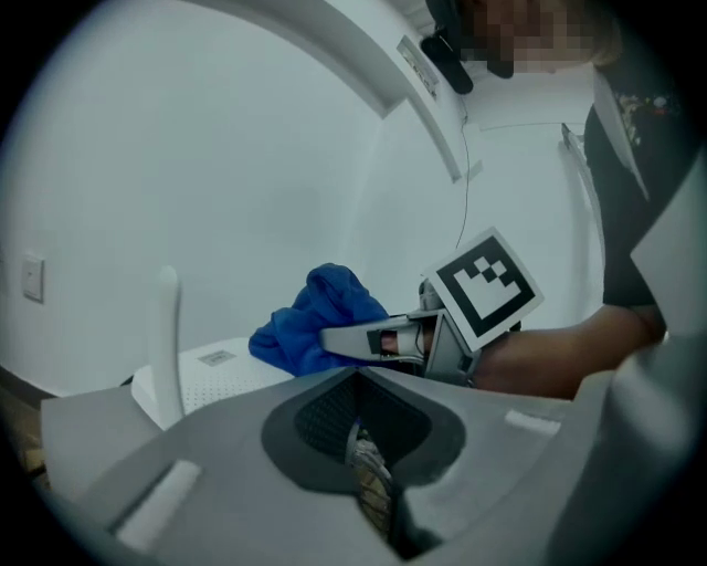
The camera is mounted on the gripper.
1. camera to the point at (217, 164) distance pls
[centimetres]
27.3
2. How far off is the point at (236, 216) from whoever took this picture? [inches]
13.1
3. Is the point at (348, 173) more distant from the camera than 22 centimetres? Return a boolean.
true
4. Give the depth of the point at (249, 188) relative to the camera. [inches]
13.3
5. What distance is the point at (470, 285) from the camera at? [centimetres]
9.2
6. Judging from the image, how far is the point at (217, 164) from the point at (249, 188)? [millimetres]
100
